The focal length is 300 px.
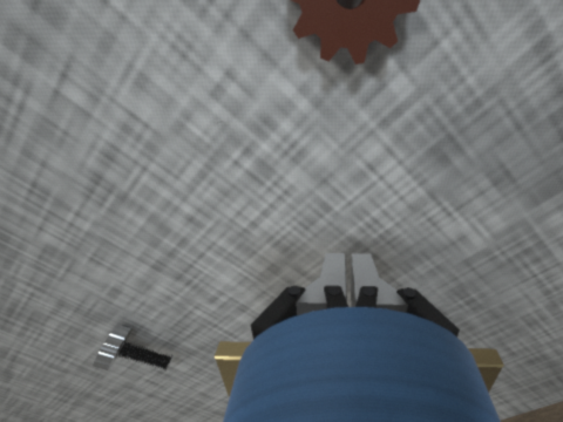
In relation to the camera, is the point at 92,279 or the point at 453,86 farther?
the point at 92,279

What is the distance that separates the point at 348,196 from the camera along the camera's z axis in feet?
0.49

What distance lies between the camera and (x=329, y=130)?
13.2 centimetres

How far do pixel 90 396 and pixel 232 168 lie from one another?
0.981ft

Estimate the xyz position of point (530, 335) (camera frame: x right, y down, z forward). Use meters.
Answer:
(0.177, 0.089, 0.190)

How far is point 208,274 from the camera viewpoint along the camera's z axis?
0.638ft

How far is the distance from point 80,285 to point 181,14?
0.600ft

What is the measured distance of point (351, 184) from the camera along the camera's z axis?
0.14 metres

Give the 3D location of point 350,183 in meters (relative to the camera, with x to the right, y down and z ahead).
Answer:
(0.035, -0.014, 0.145)

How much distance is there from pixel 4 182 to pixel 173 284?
0.10m

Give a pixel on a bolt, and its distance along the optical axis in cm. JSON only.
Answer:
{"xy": [128, 349], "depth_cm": 22.3}

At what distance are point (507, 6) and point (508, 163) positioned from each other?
6.5 cm

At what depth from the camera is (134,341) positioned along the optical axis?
247 mm

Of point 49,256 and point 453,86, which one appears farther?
point 49,256

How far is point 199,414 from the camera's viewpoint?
31.1 cm

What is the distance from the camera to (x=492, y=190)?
0.443 ft

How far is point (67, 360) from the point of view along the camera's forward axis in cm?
27.4
